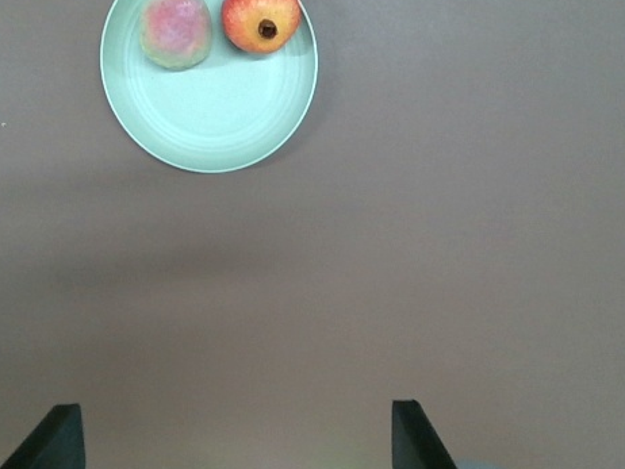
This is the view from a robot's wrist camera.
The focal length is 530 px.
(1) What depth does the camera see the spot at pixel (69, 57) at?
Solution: It's roughly 53.8 centimetres from the lens.
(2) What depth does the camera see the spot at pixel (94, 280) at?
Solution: It's roughly 60.8 centimetres from the lens.
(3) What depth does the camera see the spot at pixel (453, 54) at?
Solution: It's roughly 56.4 centimetres from the lens.
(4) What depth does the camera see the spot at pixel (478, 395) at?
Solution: It's roughly 68.4 centimetres from the lens.
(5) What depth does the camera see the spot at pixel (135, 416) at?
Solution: It's roughly 66.3 centimetres from the lens.
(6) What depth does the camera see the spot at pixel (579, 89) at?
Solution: It's roughly 58.3 centimetres from the lens.
